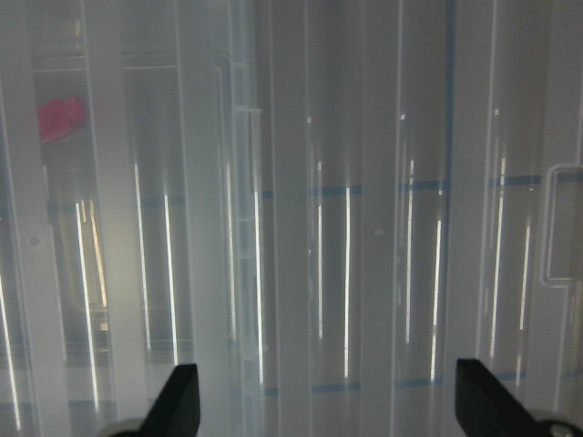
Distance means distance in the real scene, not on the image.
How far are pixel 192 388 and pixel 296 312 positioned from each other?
333 millimetres

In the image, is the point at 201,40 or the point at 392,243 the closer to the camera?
the point at 201,40

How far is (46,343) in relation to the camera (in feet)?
1.411

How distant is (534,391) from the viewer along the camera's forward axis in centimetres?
49.6

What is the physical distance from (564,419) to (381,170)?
372 mm

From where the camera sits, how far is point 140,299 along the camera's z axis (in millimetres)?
431

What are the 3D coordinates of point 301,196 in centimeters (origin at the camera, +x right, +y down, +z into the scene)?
(0.8, -2.4, 44.7)

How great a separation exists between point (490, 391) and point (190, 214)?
1.140 feet

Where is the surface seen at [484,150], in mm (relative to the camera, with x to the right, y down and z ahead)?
(207, -74, 460)

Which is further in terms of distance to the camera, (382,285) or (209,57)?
(382,285)

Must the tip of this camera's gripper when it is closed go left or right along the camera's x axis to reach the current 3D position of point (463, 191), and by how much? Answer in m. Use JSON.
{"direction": "right", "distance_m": 0.174}

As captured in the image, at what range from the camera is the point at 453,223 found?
469 millimetres

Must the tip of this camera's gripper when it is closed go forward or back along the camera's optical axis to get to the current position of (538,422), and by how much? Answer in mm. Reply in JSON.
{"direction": "back", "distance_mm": 52}

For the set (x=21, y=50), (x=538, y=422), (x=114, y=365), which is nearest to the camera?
(x=538, y=422)

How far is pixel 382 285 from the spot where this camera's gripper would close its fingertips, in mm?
327

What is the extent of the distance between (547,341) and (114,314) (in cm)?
48.3

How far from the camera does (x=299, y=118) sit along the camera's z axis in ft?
1.423

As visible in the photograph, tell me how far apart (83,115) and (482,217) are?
42.5 cm

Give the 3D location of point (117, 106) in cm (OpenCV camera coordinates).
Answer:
(-16.8, -10.7, 40.4)

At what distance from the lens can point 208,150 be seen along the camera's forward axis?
41.7 cm

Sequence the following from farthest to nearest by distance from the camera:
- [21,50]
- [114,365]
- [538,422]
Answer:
[114,365] → [21,50] → [538,422]

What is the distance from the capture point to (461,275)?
1.564 feet

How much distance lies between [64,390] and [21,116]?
0.278m

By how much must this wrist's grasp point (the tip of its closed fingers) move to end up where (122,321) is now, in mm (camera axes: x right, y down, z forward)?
(-186, 48, 272)

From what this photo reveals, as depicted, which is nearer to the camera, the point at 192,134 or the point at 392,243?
the point at 192,134

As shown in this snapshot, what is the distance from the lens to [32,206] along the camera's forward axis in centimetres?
41.2

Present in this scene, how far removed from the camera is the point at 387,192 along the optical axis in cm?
46.0
